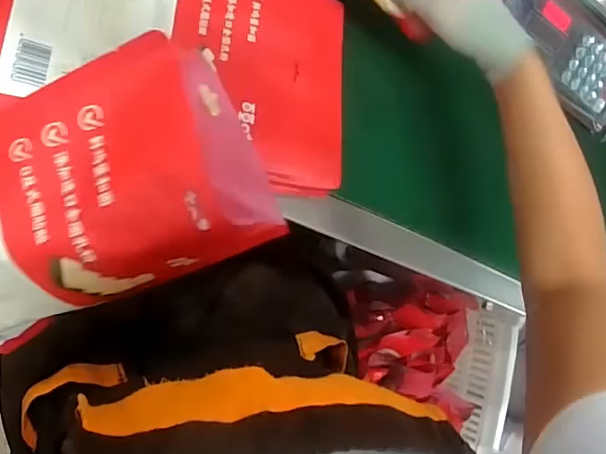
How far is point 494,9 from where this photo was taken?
15.75 inches

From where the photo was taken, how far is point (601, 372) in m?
0.34

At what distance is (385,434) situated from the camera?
0.868 ft

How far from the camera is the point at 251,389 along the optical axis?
0.984ft

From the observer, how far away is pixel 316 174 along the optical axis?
517 millimetres

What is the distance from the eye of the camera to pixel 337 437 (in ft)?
0.85

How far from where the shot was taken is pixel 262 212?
0.34 m

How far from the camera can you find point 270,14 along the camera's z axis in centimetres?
50.4

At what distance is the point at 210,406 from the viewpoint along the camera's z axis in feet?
0.94
